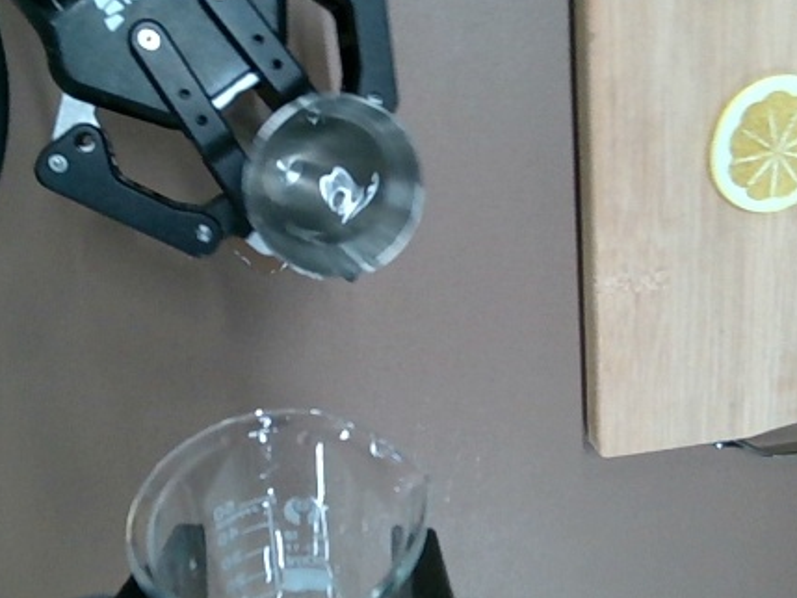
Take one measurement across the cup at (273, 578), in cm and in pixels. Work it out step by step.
Physical size ≈ 4.9 cm
Edges: (136, 578), (407, 578)
Size in pixels = 407 - 136 = 271 px
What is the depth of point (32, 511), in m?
0.37
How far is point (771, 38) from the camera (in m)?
0.30
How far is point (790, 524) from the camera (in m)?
0.40
